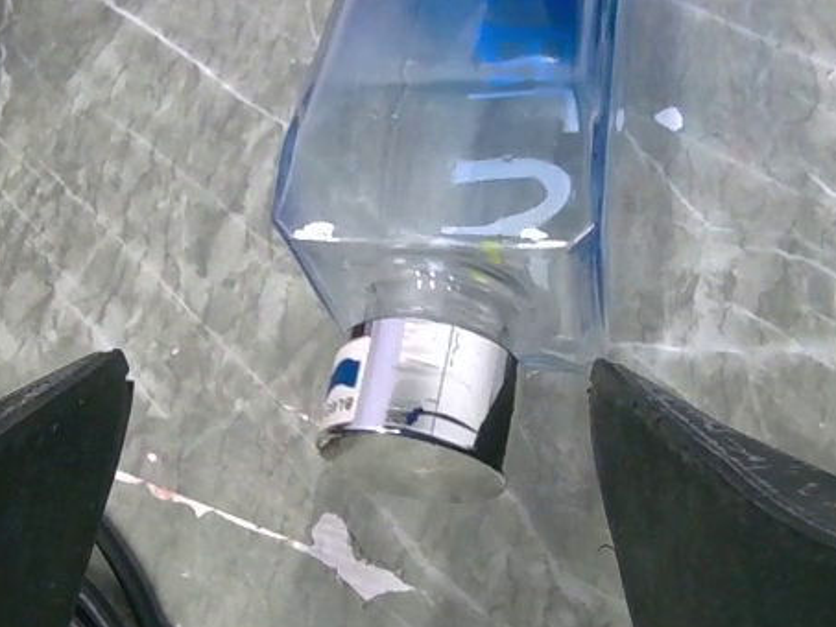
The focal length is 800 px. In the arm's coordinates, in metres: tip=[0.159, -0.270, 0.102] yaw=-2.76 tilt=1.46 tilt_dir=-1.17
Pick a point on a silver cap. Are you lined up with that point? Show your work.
Silver cap: at (421, 393)
Going straight down, the gripper lands at: (356, 376)
Offset right in the picture ≈ 0.014 m
Offset up in the picture ≈ -0.010 m
Picture right, in the arm's axes = (cos(yaw), sin(yaw)) = (cos(-2.76), sin(-2.76)) = (-0.928, -0.372)
Picture up, in the arm's axes = (-sin(yaw), cos(yaw)) = (0.372, -0.928)
Move = offset right · picture right + offset up · picture up = 0.014 · (-0.928, -0.372) + (-0.010) · (0.372, -0.928) = (-0.017, 0.004) m
Target = tip + move = (0.159, -0.270) + (-0.017, 0.004) = (0.142, -0.266) m
Length of the move = √((-0.017)² + 0.004²) = 0.017 m
Lined up (within 0.02 m)? 0.017 < 0.02, so yes
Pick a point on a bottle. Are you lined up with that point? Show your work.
Bottle: at (438, 205)
Going straight down, the gripper lands at: (356, 376)
Offset right in the picture ≈ 0.020 m
Offset up in the picture ≈ 0.022 m
Picture right, in the arm's axes = (cos(yaw), sin(yaw)) = (cos(-2.76), sin(-2.76)) = (-0.928, -0.372)
Picture up, in the arm's axes = (-sin(yaw), cos(yaw)) = (0.372, -0.928)
Move = offset right · picture right + offset up · picture up = 0.020 · (-0.928, -0.372) + 0.022 · (0.372, -0.928) = (-0.010, -0.028) m
Target = tip + move = (0.159, -0.270) + (-0.010, -0.028) = (0.149, -0.298) m
Length of the move = √((-0.010)² + (-0.028)²) = 0.030 m
Lined up (within 0.02 m)? 0.030 ≥ 0.02, so no
